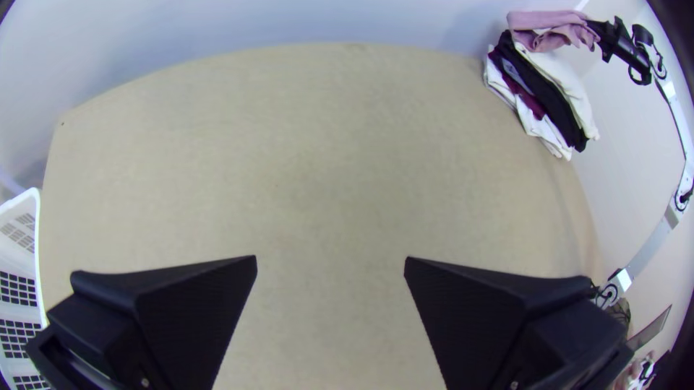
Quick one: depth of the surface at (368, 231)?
27.6 cm
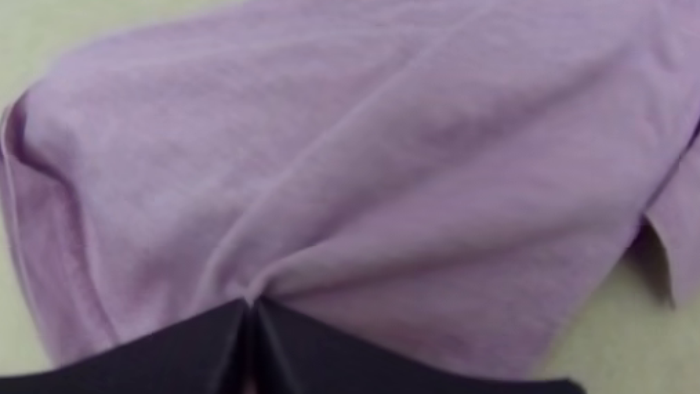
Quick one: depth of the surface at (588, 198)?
13.4 cm
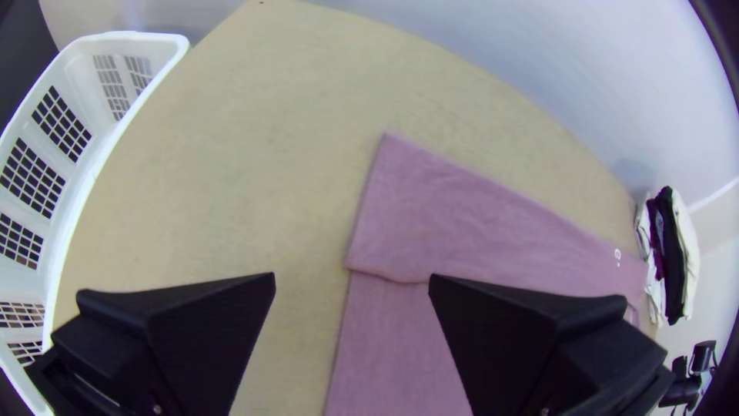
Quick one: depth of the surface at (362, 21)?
31.6 cm
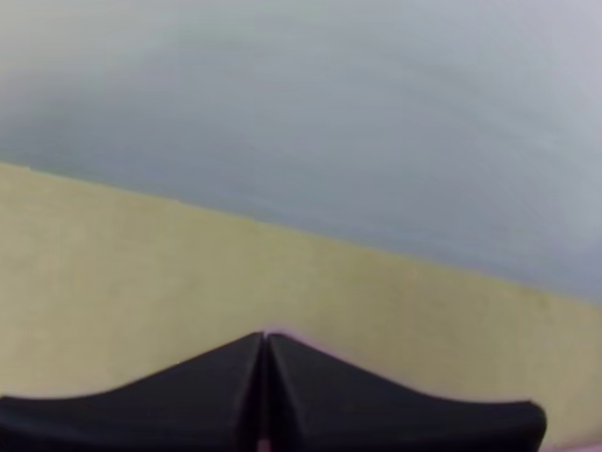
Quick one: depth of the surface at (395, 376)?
23.2 cm
